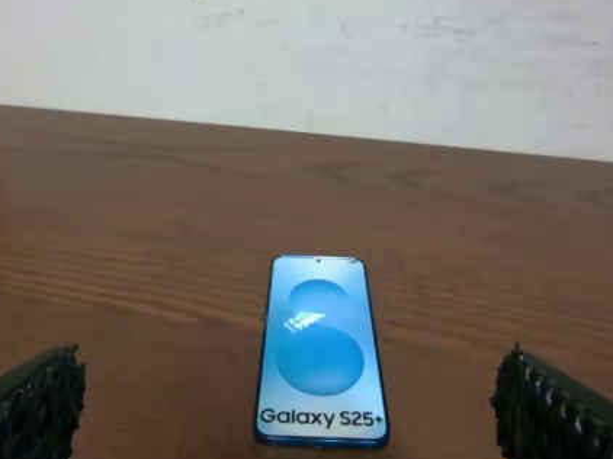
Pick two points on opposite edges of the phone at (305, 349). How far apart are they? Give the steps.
Actual size ≈ 7.4 cm
Edge pixels: (262, 348), (376, 353)
Apparent size = √((376 − 262)² + (353 − 348)²) = 114 px
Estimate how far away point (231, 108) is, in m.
0.612
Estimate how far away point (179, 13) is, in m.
0.559
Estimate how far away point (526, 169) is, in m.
0.551
